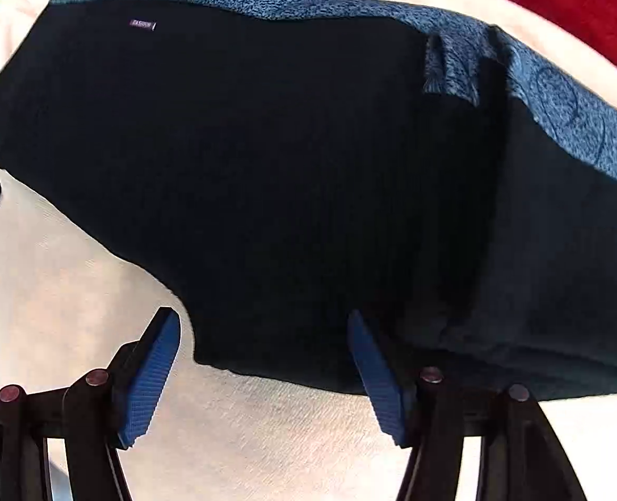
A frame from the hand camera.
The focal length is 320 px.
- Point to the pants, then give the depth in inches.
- column 270, row 166, 5.9 inches
